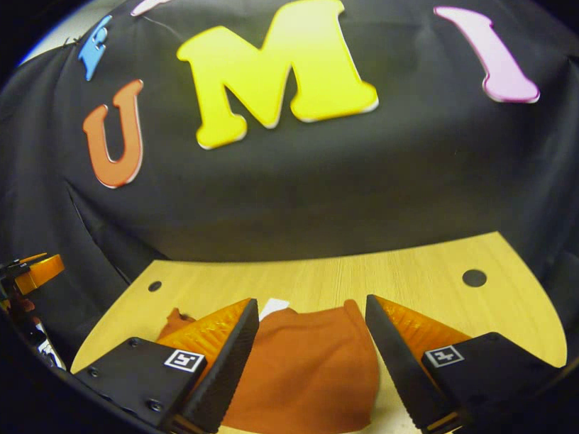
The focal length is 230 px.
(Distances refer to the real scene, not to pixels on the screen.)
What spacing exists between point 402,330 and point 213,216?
1.659ft

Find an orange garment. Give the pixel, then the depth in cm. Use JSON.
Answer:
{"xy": [308, 374], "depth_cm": 26.2}

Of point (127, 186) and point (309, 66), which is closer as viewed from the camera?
point (309, 66)

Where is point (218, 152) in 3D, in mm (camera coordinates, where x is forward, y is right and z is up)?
(434, -146, 148)

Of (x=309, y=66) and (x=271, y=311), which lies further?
(x=271, y=311)

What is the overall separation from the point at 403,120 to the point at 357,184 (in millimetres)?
165

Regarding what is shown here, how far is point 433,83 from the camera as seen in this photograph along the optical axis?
0.929 feet

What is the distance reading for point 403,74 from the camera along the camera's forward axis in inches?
11.45

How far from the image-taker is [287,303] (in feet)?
1.46

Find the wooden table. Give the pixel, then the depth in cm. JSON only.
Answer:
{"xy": [422, 281], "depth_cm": 38.2}

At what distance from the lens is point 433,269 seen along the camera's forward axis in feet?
1.30

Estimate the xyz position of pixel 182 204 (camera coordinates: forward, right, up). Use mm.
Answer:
(527, -270, 33)

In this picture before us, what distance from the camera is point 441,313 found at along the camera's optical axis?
297 millimetres

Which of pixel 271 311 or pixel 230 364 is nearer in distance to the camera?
pixel 230 364

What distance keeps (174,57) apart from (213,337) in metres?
0.58

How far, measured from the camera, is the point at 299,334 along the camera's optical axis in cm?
34.6

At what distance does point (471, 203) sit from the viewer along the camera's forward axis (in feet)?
1.29

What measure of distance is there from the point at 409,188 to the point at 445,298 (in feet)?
0.84

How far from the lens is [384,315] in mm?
111
